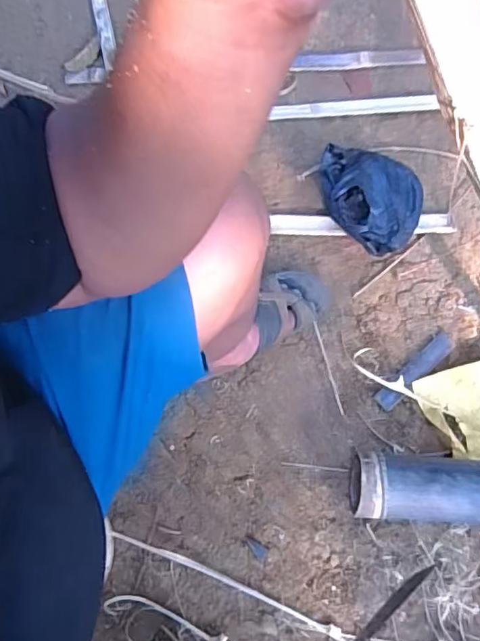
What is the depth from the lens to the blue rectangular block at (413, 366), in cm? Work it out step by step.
Edges: (379, 407), (450, 336)
Physical span across the line of sight ≈ 16.2 cm
Span in pixels = √((450 - 379)² + (407 - 336)²) = 100 px
Focal length ≈ 530 px
Distance from the camera = focal length × physical span / span in pixels = 530 × 16.2 / 100 = 85.9 cm
